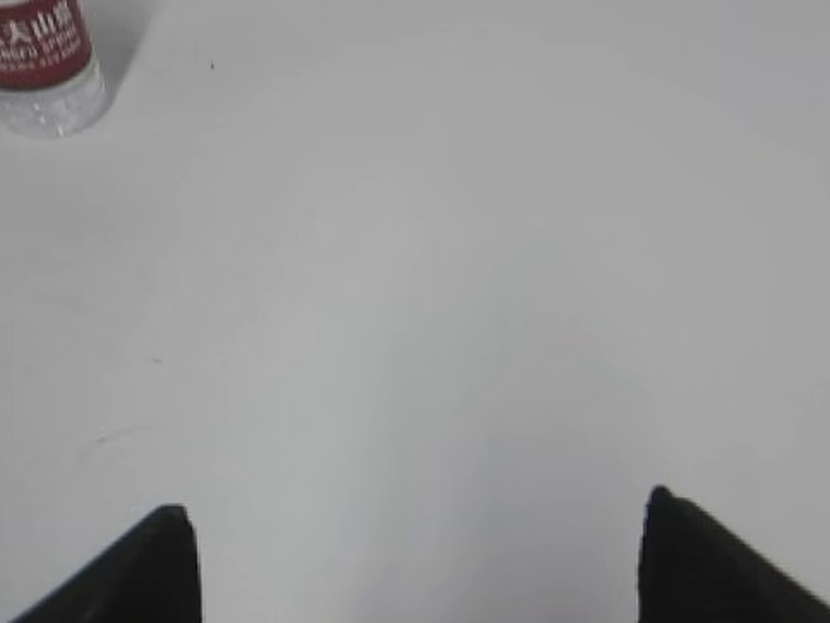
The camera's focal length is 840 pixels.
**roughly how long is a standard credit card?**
a standard credit card is about 8.6 cm long.

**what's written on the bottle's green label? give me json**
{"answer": "the label isn't green, it's dark red, with white writing that's partly cut off, including the character 山"}

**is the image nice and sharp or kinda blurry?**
it's a bit soft and blurry, with fairly flat, greyish lighting.

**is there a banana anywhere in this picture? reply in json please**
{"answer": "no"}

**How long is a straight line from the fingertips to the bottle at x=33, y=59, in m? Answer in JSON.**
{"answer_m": 0.413}

